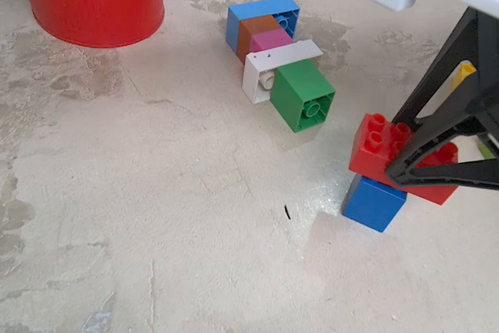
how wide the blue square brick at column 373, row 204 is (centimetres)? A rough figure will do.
3
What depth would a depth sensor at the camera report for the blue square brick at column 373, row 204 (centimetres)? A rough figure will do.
26
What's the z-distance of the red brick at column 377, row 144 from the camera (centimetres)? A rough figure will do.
24
